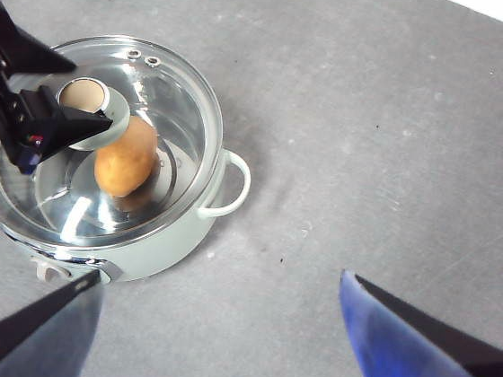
1. Give me the range from the camera to the lid at (57, 205).
A) 163 cm
B) 24 cm
C) 46 cm
D) 87 cm
C
2. Do I correct left or right to get aligned with the lid at (57, 205)?
A) right
B) left
B
